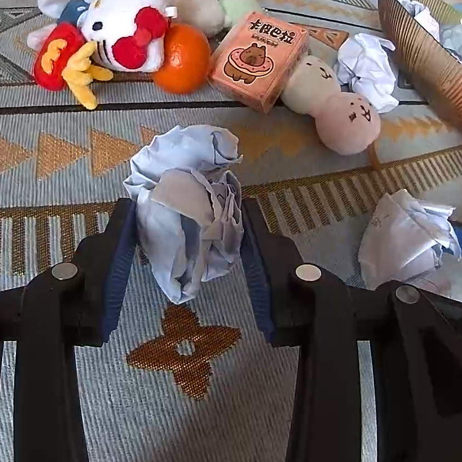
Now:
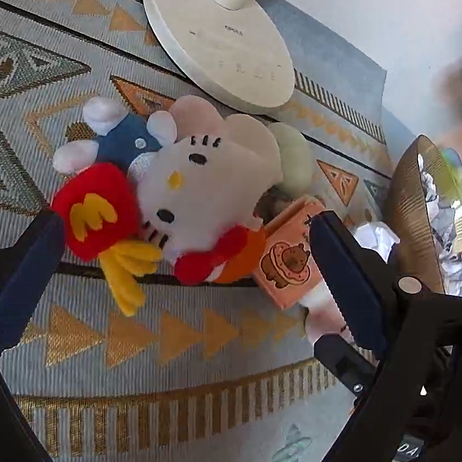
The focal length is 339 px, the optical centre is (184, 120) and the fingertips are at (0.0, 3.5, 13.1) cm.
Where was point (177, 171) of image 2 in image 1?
[98, 0]
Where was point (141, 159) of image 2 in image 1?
[83, 15]
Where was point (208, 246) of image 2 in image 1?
[132, 32]
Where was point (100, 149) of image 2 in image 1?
[55, 23]
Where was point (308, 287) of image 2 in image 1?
[277, 74]
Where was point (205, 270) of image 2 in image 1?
[140, 53]
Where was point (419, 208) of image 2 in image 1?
[405, 21]
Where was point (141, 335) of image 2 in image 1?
[124, 148]
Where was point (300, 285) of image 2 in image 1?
[267, 74]
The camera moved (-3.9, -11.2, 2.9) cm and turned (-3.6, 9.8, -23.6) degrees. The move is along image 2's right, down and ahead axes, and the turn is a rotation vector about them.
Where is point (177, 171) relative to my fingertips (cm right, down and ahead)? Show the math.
In image 1: (98, 0)
Lens distortion: noticeable, but triangulation still works here
With the camera's turn undone = (98, 0) rotated by (3.6, -9.8, 23.6) degrees = (97, -69)
Disparity in y = -69 − 171 = -240 px
Pixels from centre = -69 − 120 = -189 px
Depth = (focal length × move down − pixels from centre × move ahead) ÷ disparity = (339 × (-11.2) − (-189) × 2.9) ÷ (-240) = (-3796.8 − (-548.1)) ÷ (-240) = -3248.7 ÷ (-240) = 13.5 cm
Right of the camera = (x − centre x) × depth ÷ focal length = (177 − 184) × 13.5 ÷ 339 = -0.3 cm
Down from the camera = (y − centre y) × depth ÷ focal length = (171 − 120) × 13.5 ÷ 339 = 2.0 cm
From the fingertips = (right, down, depth) − fingertips = (-0.3, 2.0, 13.5) − (0.0, 3.5, 13.1) = (-0.3, -1.5, 0.4) cm
If I closed now, would that point be between the fingertips? maybe
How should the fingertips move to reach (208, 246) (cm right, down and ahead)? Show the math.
In image 1: (132, 32)
Lens distortion: small
With the camera's turn undone = (132, 32) rotated by (3.6, -9.8, 23.6) degrees = (118, -20)
Disparity in y = -20 − 246 = -266 px
Pixels from centre = -20 − 120 = -140 px
Depth = (focal length × move down − pixels from centre × move ahead) ÷ disparity = (339 × (-11.2) − (-140) × 2.9) ÷ (-266) = (-3796.8 − (-406)) ÷ (-266) = -3390.8 ÷ (-266) = 12.7 cm
Right of the camera ≈ 0.9 cm
Down from the camera ≈ 5.0 cm
From the fingertips = (right, down, depth) − fingertips = (0.9, 5.0, 12.7) − (0.0, 3.5, 13.1) = (0.9, 1.5, -0.4) cm
If I closed now, would that point be between the fingertips? maybe
